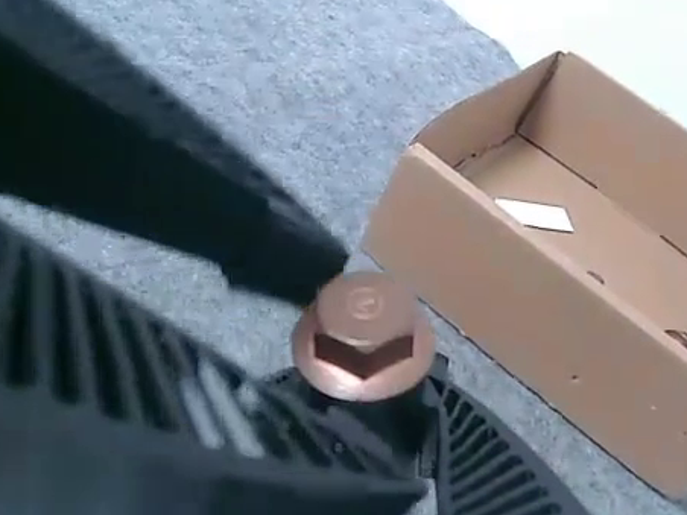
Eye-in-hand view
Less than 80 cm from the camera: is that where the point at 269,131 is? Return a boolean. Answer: true
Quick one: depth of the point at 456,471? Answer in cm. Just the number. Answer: 10.0
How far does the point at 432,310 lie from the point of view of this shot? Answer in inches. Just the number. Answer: 12.9
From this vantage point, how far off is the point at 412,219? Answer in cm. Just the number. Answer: 30.7
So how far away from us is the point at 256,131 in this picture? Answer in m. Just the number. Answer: 0.370
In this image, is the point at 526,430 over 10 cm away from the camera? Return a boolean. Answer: true
